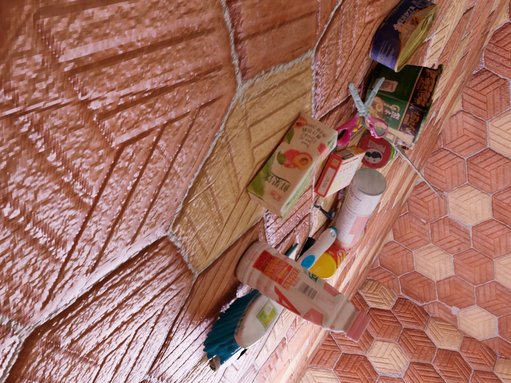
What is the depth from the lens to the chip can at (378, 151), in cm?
115.0
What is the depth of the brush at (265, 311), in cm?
84.3
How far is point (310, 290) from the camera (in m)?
0.714
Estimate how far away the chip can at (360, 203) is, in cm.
114.5
